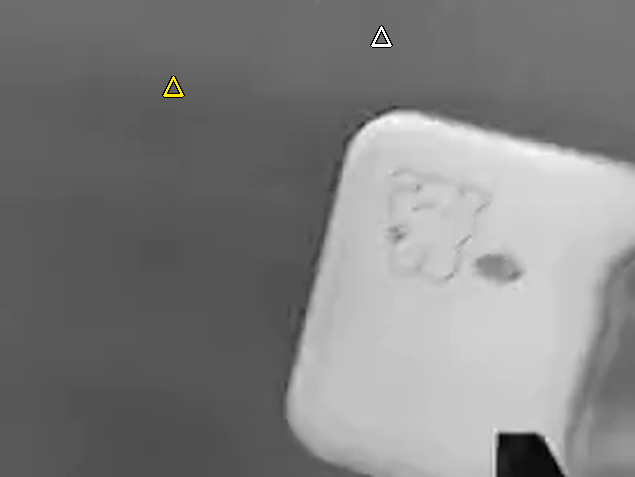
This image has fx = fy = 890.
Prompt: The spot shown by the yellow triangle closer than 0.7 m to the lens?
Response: Yes.

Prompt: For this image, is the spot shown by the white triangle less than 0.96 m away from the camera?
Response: Yes.

